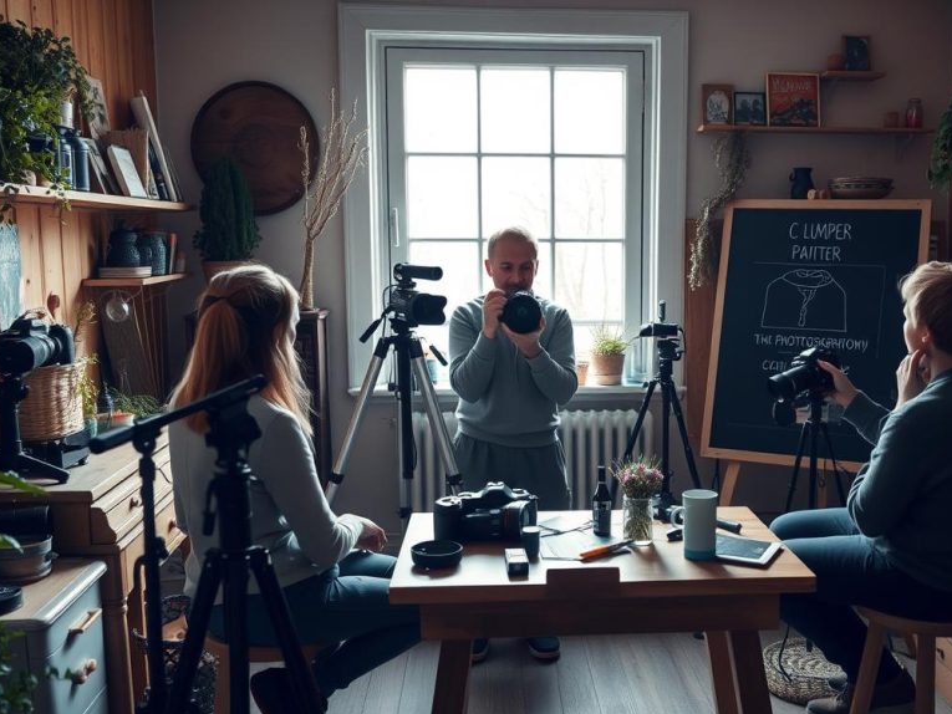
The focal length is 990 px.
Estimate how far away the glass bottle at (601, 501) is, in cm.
220.7
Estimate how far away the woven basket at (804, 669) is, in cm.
298.0
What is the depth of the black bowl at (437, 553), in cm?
204.3
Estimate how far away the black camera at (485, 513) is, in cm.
218.4
